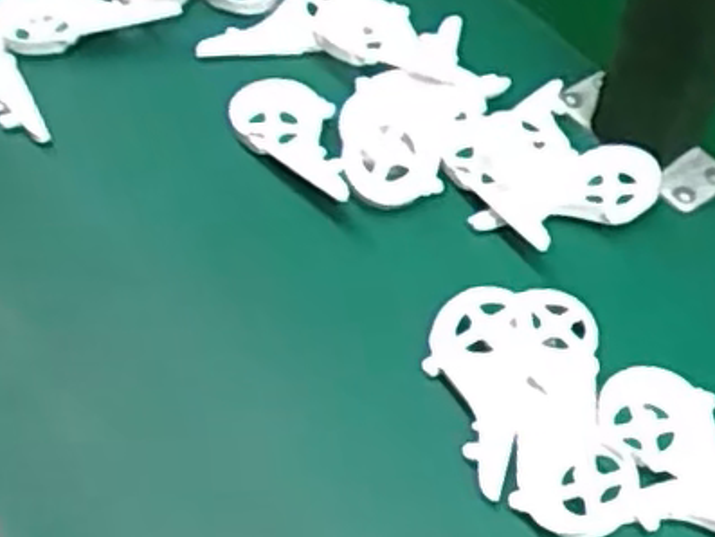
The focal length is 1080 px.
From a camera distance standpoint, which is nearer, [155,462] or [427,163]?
[155,462]

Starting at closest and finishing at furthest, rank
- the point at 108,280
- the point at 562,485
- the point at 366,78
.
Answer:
the point at 562,485 < the point at 108,280 < the point at 366,78

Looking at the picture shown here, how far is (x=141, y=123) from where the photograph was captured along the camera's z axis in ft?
1.823

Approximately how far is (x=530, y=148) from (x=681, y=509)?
0.194 meters

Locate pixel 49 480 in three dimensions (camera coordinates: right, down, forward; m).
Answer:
(-0.122, 0.084, 0.435)

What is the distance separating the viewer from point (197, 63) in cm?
58.3

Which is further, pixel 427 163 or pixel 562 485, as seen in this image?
pixel 427 163

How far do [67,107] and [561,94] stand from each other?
0.253 meters

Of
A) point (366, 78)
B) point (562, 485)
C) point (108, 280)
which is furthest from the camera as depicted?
point (366, 78)

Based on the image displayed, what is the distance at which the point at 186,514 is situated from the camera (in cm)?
42.7

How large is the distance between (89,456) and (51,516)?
3.0 centimetres

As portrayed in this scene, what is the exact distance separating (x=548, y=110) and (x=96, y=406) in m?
0.273

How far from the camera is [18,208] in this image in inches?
20.69

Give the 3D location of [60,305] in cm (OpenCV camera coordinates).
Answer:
(-13.2, 1.7, 49.4)

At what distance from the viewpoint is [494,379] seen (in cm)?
45.4

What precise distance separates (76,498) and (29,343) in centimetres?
8.3

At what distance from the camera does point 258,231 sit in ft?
1.697

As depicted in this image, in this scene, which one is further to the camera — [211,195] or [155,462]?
[211,195]

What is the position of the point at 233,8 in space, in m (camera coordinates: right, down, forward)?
(-0.067, -0.141, 0.605)

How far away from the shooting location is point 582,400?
0.453 meters

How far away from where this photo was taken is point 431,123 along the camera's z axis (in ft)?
1.774

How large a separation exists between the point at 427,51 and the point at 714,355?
223 mm

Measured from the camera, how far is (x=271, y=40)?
0.591 meters
